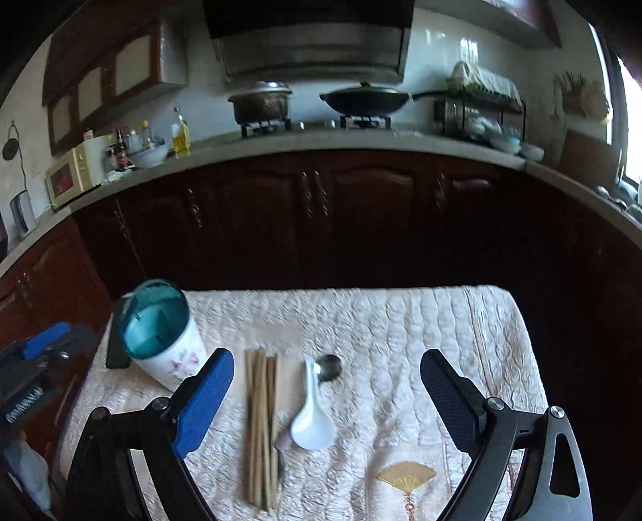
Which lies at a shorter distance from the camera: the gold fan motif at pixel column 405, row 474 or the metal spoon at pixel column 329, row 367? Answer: The gold fan motif
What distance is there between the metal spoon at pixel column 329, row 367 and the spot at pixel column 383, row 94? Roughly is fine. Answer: About 87 centimeters
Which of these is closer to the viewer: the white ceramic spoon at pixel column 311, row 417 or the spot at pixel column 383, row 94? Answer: The white ceramic spoon at pixel column 311, row 417
